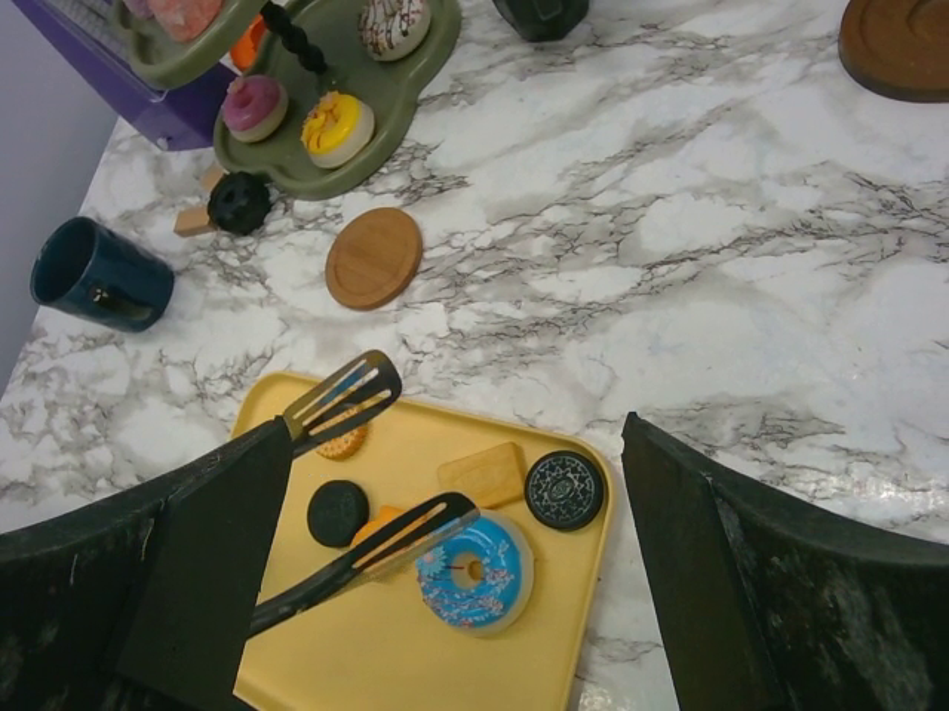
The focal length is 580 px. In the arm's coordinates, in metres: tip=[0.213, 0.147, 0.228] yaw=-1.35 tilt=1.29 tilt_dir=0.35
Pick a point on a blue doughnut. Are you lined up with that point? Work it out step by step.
Blue doughnut: at (482, 600)
Going straight down, the gripper lands at: (626, 523)
Error right in the picture ≈ -0.077 m
Error up in the picture ≈ -0.040 m
Picture right, in the arm's axes = (cos(yaw), sin(yaw)) = (cos(-1.35), sin(-1.35)) = (0.219, -0.976)
Picture up, in the arm's axes = (-sin(yaw), cos(yaw)) = (0.976, 0.219)
Move = error right · picture right + error up · picture up = -0.077 · (0.219, -0.976) + (-0.040) · (0.976, 0.219) = (-0.056, 0.066) m
Target = tip + move = (0.213, 0.147) + (-0.056, 0.066) = (0.157, 0.213) m
Distance to move = √((-0.056)² + 0.066²) = 0.087 m
Lined up (within 0.02 m)? 0.087 ≥ 0.02, so no
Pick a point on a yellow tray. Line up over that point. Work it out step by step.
Yellow tray: at (371, 651)
Going straight down, the gripper lands at: (626, 523)
Error right in the picture ≈ -0.169 m
Error up in the picture ≈ -0.069 m
Picture right, in the arm's axes = (cos(yaw), sin(yaw)) = (cos(-1.35), sin(-1.35)) = (0.219, -0.976)
Picture up, in the arm's axes = (-sin(yaw), cos(yaw)) = (0.976, 0.219)
Move = error right · picture right + error up · picture up = -0.169 · (0.219, -0.976) + (-0.069) · (0.976, 0.219) = (-0.104, 0.150) m
Target = tip + move = (0.213, 0.147) + (-0.104, 0.150) = (0.109, 0.297) m
Distance to move = √((-0.104)² + 0.150²) = 0.183 m
Lined up to begin with (within 0.02 m)? 0.183 ≥ 0.02, so no
